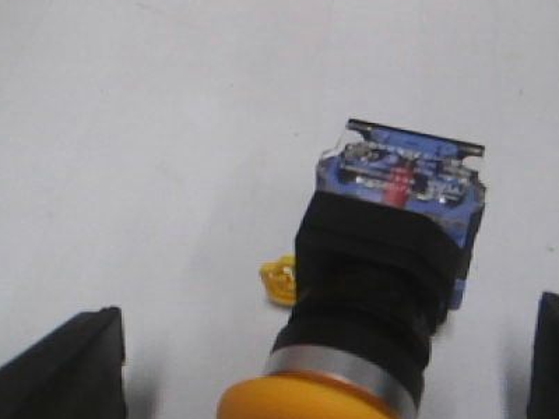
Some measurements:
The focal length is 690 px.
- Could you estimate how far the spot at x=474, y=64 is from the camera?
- 8.3 in
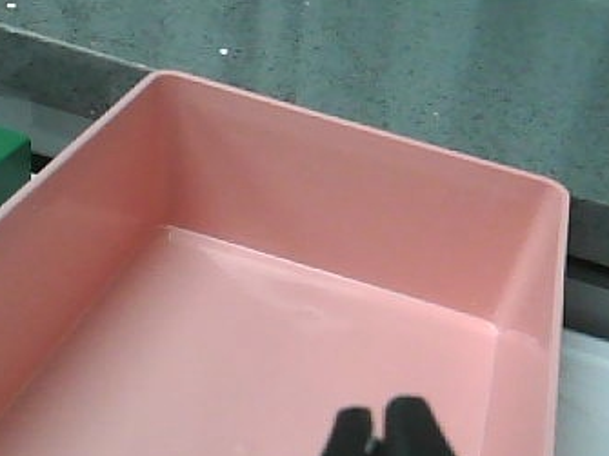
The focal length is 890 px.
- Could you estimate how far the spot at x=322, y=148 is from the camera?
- 19.7 in
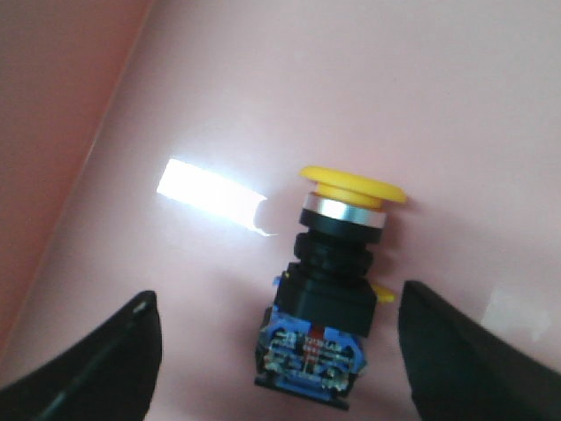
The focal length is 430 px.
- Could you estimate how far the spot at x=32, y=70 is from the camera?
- 6.2 in
